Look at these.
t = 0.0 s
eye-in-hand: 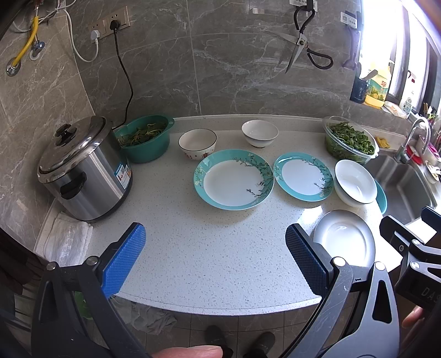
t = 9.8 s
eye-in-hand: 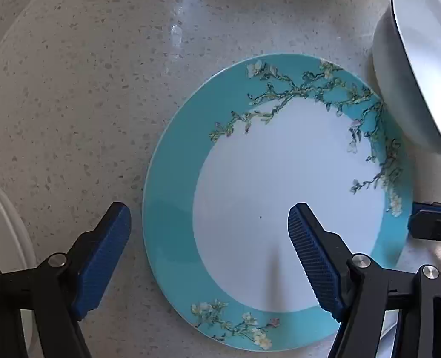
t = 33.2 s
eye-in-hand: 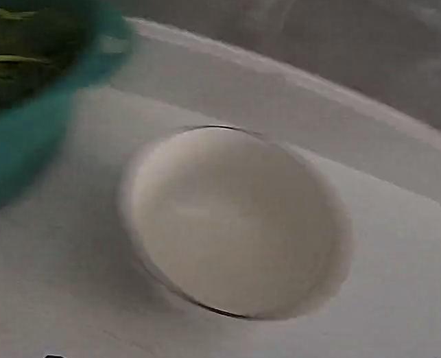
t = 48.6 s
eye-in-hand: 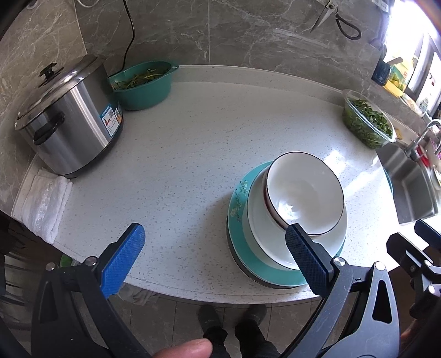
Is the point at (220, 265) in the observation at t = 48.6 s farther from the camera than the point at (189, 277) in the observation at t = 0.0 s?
no

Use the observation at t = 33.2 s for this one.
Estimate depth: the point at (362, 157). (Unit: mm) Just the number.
271

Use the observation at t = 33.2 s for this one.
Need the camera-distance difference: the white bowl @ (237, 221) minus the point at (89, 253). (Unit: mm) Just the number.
34

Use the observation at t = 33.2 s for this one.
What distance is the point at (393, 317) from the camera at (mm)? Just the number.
201

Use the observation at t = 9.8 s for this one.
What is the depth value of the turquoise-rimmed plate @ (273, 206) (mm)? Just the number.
173

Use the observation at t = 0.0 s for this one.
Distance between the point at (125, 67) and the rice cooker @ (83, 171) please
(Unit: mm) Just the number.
371

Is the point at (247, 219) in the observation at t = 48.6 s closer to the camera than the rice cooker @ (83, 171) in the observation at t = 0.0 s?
yes

